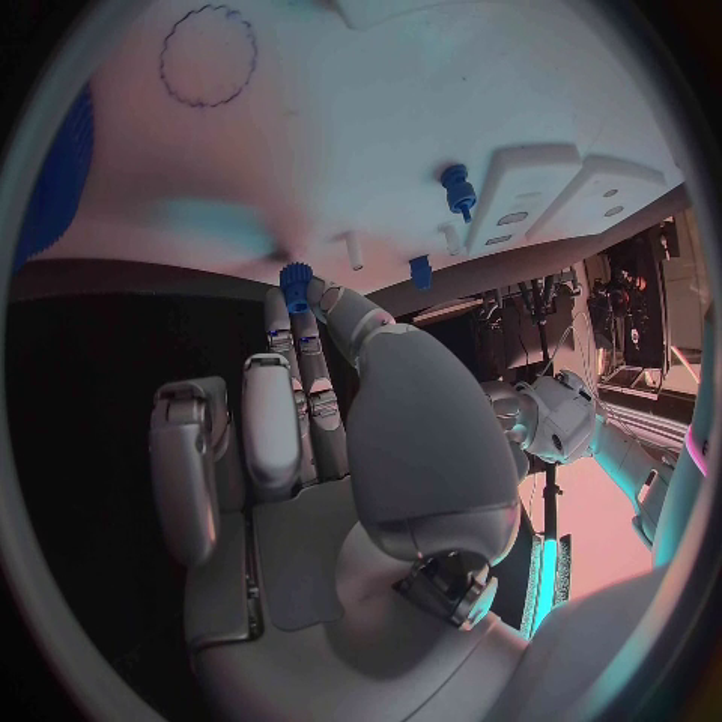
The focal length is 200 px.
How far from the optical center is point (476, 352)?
2.23 meters

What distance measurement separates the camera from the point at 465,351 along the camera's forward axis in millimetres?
2321

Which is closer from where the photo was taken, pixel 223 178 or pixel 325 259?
pixel 223 178

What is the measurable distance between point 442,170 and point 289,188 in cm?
6.9

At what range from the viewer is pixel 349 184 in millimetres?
75

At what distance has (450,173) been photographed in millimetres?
72

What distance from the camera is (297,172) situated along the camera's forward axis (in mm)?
62

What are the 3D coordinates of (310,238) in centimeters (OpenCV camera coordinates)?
(-2.6, -5.8, 10.9)

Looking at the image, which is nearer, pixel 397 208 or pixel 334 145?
pixel 334 145

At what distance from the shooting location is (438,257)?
0.19 meters

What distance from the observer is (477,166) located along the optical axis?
0.225 ft

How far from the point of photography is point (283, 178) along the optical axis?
6.2cm

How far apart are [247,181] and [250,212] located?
17 millimetres

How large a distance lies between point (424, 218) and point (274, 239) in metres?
0.09

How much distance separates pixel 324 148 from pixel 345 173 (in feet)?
0.05

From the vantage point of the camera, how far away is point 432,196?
9.1 centimetres

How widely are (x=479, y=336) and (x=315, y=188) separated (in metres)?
2.56

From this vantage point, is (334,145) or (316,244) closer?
(334,145)

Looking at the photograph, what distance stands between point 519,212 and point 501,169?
54mm

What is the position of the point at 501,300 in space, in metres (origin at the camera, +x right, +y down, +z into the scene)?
(0.941, -0.318, 1.086)

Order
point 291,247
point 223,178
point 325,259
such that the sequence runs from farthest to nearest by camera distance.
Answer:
point 325,259 > point 291,247 > point 223,178

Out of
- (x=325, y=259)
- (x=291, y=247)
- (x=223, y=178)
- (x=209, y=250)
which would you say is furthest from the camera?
(x=325, y=259)

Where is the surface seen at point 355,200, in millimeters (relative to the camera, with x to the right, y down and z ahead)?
(0, -62, 87)
